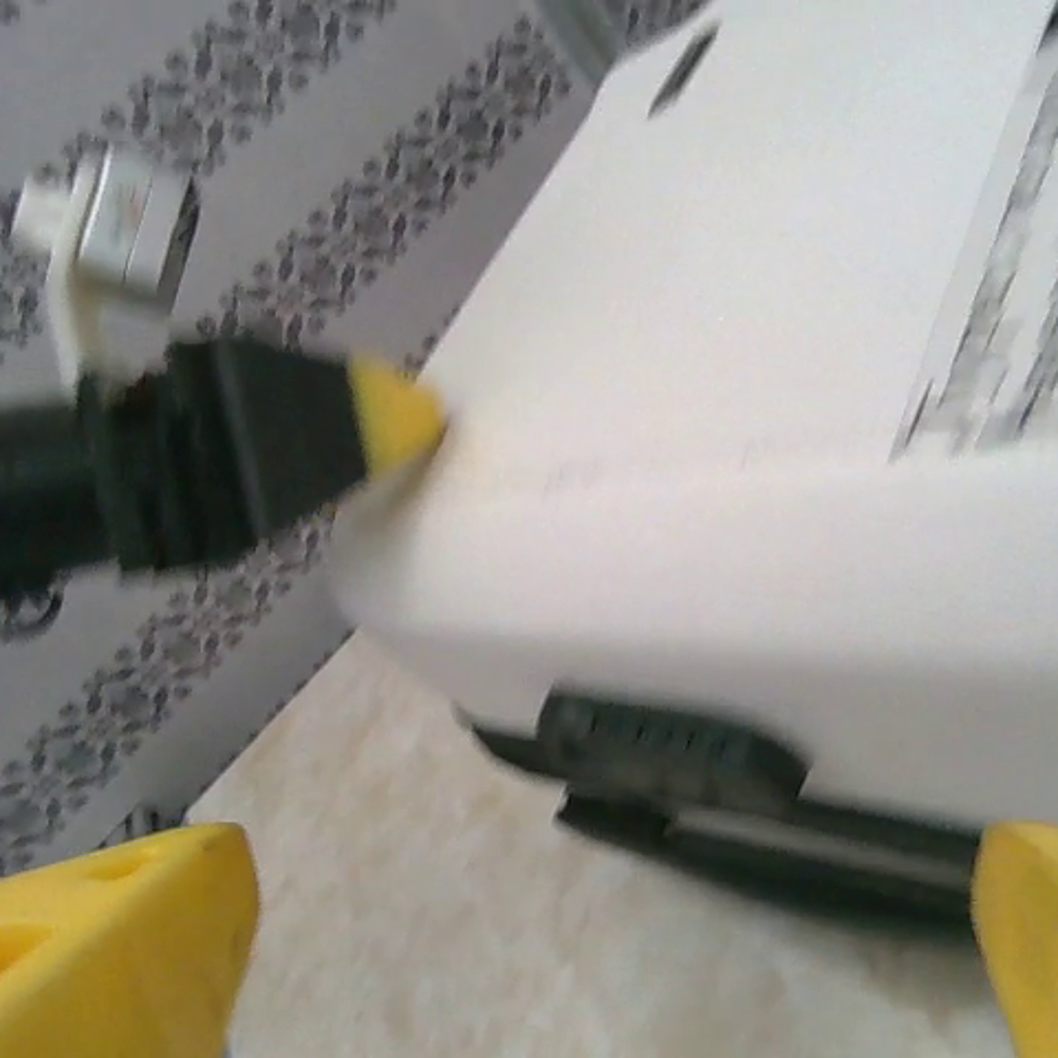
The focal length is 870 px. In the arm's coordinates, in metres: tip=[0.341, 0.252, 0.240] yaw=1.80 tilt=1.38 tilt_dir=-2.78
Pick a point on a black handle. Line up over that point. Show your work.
Black handle: at (677, 759)
Going straight down, the gripper lands at: (765, 978)
Offset right in the image ≈ -0.037 m
Offset up in the image ≈ 0.078 m
Image right, in the arm's axes = (cos(yaw), sin(yaw)) = (cos(1.80), sin(1.80)) = (-0.227, 0.974)
Image up, in the arm's axes = (-sin(yaw), cos(yaw)) = (-0.974, -0.227)
Move = offset right × image right + offset up × image up = -0.037 × (-0.227, 0.974) + 0.078 × (-0.974, -0.227) = (-0.068, -0.054) m
Goal = tip + move = (0.341, 0.252) + (-0.068, -0.054) = (0.273, 0.198) m
Distance to move = √((-0.068)² + (-0.054)²) = 0.087 m
Lined up to begin with (within 0.02 m)? 0.087 ≥ 0.02, so no
